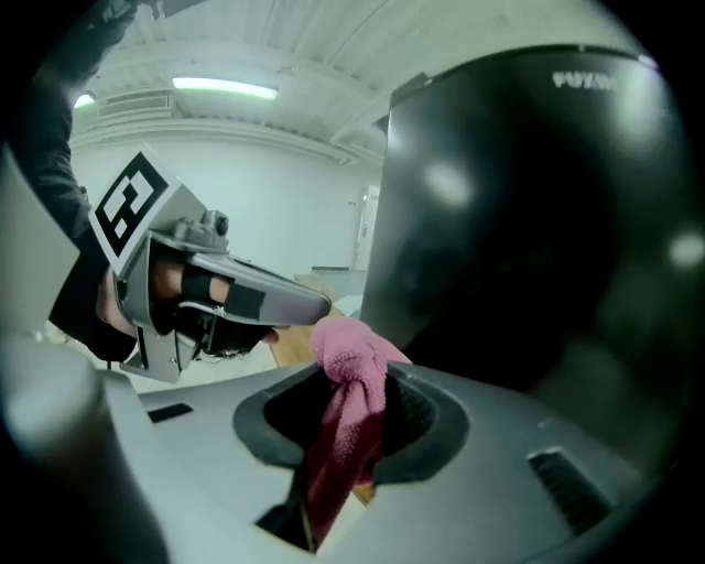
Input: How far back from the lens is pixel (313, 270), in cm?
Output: 348.3
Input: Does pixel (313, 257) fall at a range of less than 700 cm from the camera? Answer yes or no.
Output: yes
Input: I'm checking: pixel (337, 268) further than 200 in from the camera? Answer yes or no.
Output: no
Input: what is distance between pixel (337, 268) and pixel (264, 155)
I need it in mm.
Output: 2690
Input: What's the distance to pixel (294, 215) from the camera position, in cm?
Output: 295.6
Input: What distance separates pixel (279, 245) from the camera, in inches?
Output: 116.6
